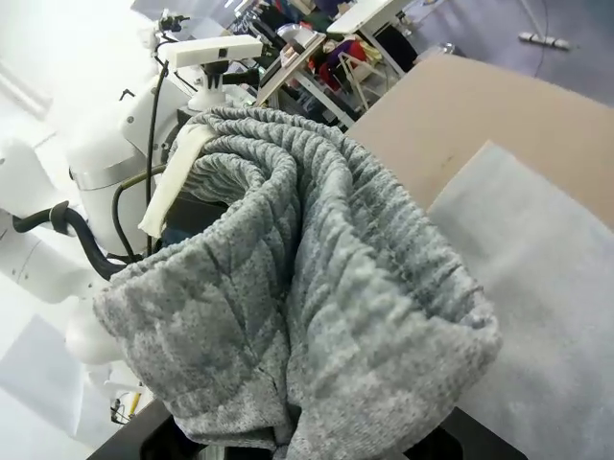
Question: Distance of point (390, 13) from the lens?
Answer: 133.4 centimeters

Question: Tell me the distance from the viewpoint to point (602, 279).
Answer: 18.9 centimeters

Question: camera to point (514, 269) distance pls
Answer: 25.8 centimeters

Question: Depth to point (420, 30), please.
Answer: 313.0 centimeters

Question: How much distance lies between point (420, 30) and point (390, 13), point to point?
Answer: 231.3 centimeters

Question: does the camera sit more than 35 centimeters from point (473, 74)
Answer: yes

